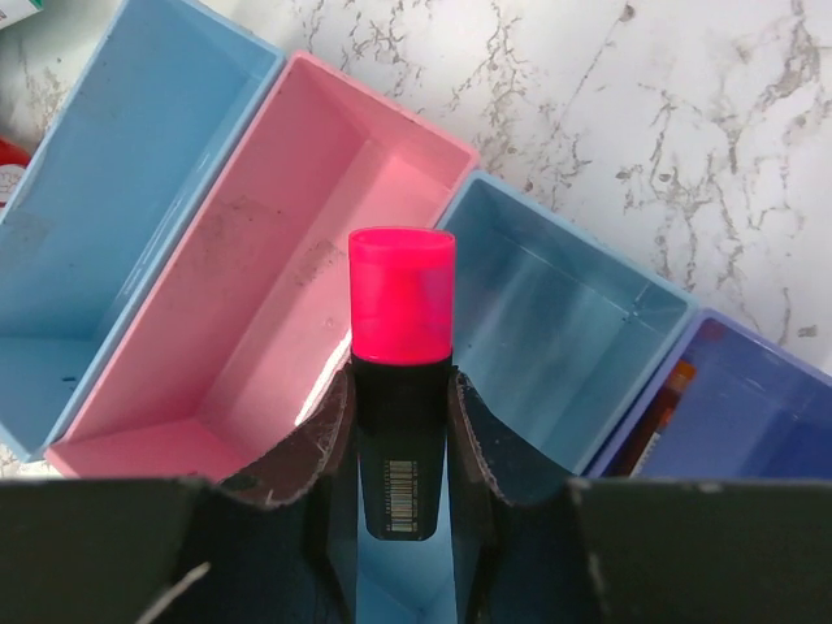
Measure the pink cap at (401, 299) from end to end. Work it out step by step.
Actual size ≈ 3.5 cm
Endpoints: (401, 228), (401, 364)
Size in pixels = 364 - 228 = 136 px
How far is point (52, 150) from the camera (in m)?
0.192
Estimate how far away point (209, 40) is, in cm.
21.3
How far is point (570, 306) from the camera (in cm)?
21.0
